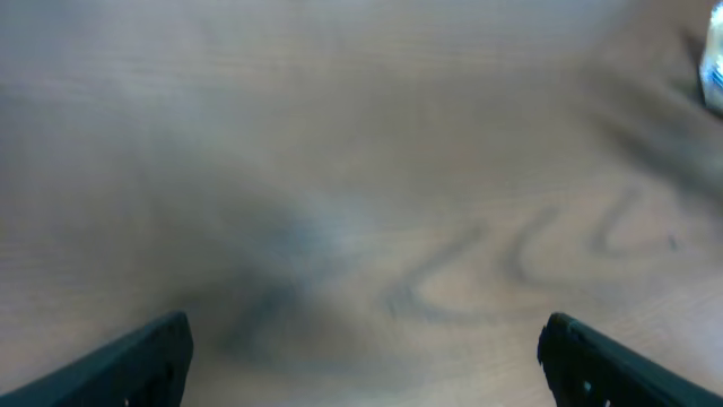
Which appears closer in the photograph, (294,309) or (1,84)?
(294,309)

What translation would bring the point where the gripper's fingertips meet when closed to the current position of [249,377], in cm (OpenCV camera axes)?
(-6.5, 6.5, 11.3)

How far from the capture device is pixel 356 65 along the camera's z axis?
1.175 ft

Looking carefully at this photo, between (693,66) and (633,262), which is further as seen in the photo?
(693,66)

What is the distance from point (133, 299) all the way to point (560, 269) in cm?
30.7

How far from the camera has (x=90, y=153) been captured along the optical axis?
0.250 meters

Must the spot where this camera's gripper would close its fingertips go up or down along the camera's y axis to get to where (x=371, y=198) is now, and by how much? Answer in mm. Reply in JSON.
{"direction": "up", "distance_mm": 38}

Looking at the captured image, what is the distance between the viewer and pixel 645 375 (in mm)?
63

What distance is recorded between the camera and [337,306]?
9.46 inches

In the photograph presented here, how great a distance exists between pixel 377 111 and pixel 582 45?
34.0 cm

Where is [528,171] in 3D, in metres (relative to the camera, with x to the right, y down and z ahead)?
(0.154, -0.031, 0.344)

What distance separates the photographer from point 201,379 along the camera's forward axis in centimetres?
20.3

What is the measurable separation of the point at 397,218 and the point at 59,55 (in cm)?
29.3

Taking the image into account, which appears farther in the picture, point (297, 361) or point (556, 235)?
point (556, 235)

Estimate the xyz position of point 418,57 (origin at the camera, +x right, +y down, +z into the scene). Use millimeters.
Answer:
(57, -156, 387)

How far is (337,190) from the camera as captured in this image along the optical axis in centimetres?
28.4

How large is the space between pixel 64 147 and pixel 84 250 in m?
0.080

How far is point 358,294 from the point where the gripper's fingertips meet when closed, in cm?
15.5

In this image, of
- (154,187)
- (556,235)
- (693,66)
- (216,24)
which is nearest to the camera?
(154,187)

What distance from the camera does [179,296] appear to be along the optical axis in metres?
0.220

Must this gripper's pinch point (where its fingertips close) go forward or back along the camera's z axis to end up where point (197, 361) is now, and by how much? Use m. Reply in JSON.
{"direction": "forward", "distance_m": 0.111}

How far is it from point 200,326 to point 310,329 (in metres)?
0.065

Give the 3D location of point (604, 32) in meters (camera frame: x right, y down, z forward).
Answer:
(0.343, -0.245, 0.518)

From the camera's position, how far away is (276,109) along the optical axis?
0.308m

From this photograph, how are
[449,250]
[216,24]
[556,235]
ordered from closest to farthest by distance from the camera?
[449,250] → [556,235] → [216,24]

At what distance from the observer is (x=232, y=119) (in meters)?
0.292

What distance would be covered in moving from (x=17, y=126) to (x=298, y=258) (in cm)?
21.2
